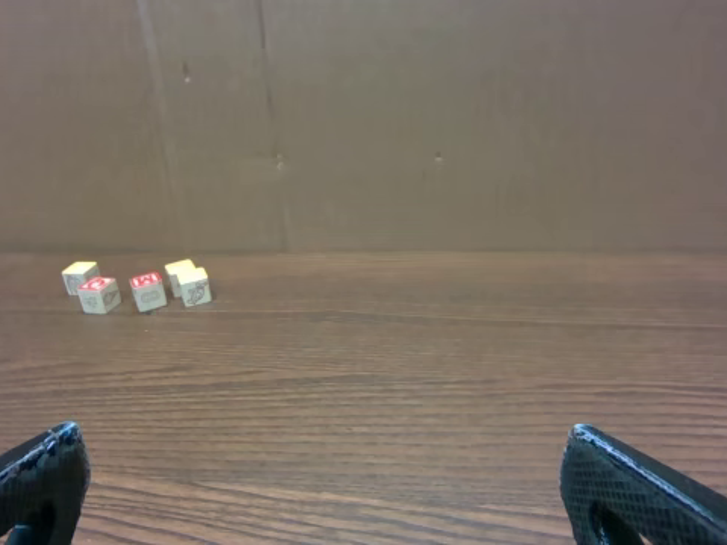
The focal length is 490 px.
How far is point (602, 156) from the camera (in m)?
0.535
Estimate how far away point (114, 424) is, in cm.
37.7
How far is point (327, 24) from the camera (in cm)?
52.9
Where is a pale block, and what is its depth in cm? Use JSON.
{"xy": [99, 292], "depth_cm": 52.7}
